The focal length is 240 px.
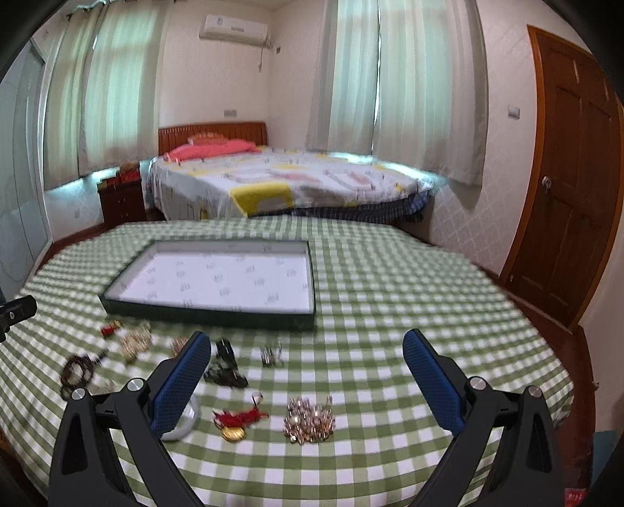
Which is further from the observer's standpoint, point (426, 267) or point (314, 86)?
point (314, 86)

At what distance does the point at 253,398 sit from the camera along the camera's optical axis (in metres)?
0.19

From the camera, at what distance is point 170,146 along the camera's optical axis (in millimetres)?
1994

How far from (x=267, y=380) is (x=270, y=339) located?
5.9 centimetres

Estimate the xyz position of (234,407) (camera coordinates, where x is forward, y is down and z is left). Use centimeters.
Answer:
(19.7, 13.6, 6.9)

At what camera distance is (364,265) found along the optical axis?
451 millimetres

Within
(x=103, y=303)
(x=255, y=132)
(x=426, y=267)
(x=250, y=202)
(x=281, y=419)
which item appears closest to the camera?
(x=281, y=419)

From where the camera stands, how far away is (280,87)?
224.8cm

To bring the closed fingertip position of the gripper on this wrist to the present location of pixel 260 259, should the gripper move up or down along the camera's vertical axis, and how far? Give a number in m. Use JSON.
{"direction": "up", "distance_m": 0.052}

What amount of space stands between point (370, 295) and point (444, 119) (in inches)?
61.07

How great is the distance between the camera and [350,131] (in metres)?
1.74

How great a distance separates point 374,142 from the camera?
5.578 ft

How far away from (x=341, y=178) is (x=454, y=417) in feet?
3.72

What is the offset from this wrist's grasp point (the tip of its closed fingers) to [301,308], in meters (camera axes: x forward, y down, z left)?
(0.205, 0.020, 0.006)

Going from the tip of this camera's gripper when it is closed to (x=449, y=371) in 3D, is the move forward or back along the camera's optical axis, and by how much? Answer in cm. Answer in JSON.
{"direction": "back", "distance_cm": 5.6}

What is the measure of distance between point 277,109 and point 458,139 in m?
2.13

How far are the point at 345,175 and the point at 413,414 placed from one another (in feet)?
3.72

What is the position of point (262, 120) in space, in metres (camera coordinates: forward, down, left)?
(2.629, -1.895, 0.555)

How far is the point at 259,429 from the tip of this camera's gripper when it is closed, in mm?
130

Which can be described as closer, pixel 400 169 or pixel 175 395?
pixel 175 395

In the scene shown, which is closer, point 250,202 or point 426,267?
point 426,267

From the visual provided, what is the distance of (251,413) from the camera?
0.19 meters

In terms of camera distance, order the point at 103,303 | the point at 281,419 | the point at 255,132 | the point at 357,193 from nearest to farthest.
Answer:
the point at 281,419, the point at 103,303, the point at 357,193, the point at 255,132

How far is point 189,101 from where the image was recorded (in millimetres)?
1943

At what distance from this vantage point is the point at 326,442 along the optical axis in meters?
0.17

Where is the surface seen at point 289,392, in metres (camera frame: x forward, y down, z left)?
(0.220, 0.126, 0.016)

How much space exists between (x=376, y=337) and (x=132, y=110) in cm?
273.7
